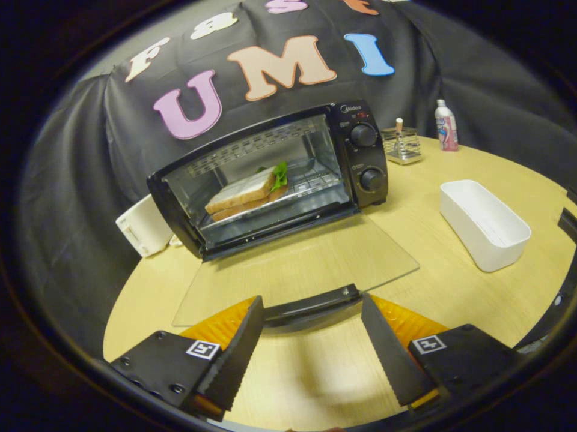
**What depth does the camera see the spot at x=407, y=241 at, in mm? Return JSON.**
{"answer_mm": 224}

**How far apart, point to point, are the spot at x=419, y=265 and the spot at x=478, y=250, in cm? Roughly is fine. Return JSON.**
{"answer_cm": 8}

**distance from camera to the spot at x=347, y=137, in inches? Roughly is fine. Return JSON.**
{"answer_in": 9}

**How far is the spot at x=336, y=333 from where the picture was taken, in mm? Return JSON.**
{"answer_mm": 151}

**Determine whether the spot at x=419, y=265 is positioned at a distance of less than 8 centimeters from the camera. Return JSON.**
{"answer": false}

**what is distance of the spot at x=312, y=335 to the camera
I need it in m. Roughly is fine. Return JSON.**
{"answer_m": 0.16}

